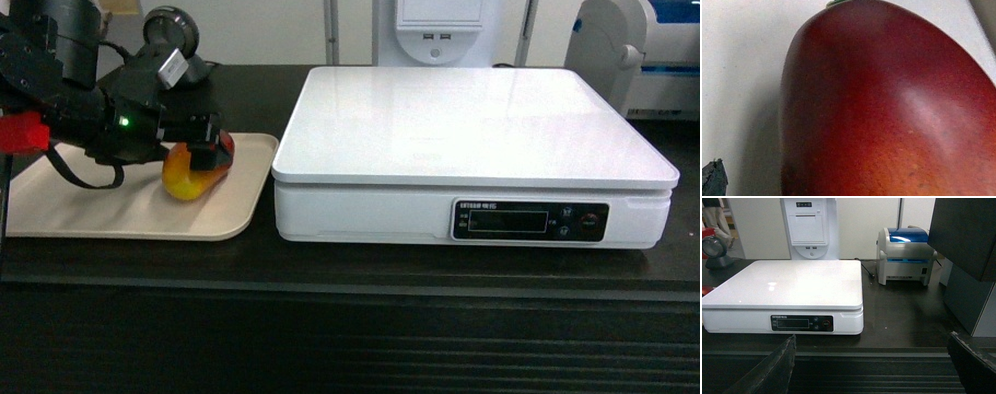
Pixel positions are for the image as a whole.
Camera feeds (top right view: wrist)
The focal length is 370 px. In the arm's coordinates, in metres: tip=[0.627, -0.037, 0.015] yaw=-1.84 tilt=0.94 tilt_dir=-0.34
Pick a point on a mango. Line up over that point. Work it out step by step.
Mango: at (903, 164)
Spot straight below the gripper: (869, 164)
Offset right in the image ≈ 0.002 m
Offset up in the image ≈ -0.006 m
Image right, in the arm's axes = (cos(yaw), sin(yaw)) = (cos(-1.84), sin(-1.84)) = (-0.266, -0.964)
Image up, in the arm's axes = (-sin(yaw), cos(yaw)) = (0.964, -0.266)
Move = offset right × image right + offset up × image up = 0.002 × (-0.266, -0.964) + (-0.006) × (0.964, -0.266) = (-0.006, 0.000) m
Target = tip + move = (0.627, -0.037) + (-0.006, 0.000) = (0.621, -0.037) m
Distance to move = √((-0.006)² + 0.000²) = 0.006 m
Lined up already (within 0.02 m)? 0.006 < 0.02, so yes
